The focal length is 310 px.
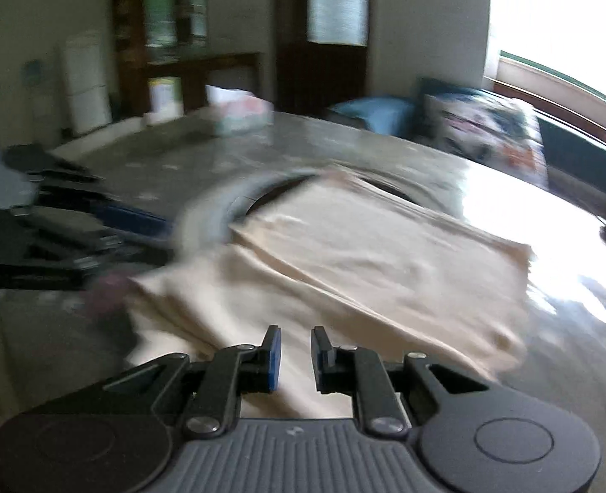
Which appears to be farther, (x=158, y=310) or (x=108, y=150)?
(x=108, y=150)

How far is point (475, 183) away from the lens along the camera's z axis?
44.8 centimetres

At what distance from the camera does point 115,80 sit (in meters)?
3.74

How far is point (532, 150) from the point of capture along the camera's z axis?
1203mm

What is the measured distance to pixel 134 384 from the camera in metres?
0.07

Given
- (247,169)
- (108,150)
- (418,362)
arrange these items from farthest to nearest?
(108,150), (247,169), (418,362)

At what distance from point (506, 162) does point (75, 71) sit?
4633 mm

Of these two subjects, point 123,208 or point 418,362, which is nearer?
point 418,362

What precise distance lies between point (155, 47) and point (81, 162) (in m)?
4.50

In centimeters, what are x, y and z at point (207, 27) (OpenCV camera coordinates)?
(-89.0, -211.2, 235.7)

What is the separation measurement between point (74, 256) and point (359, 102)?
1567mm

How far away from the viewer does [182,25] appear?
264.1 centimetres

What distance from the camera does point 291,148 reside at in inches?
20.68

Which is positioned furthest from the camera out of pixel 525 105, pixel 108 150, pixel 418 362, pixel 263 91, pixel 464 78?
pixel 263 91

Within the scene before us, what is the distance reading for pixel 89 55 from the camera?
2.85 m

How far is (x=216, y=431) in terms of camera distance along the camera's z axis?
0.05 m

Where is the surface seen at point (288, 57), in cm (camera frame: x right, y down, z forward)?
(-11.0, -161.1, 232.4)

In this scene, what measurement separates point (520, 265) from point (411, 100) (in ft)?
5.67

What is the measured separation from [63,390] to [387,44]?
87.87 inches

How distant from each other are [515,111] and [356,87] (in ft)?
3.95

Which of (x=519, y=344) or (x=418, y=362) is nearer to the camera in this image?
(x=418, y=362)

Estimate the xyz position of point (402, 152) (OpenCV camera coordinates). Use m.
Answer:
(0.180, -0.171, 0.531)

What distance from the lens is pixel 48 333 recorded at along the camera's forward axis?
20.0 centimetres
